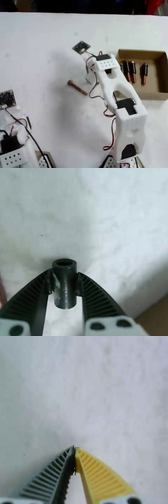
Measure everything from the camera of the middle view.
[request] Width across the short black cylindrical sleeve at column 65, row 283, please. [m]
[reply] About 0.018 metres across.
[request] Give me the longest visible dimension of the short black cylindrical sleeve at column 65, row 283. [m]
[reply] 0.041 metres, roughly.
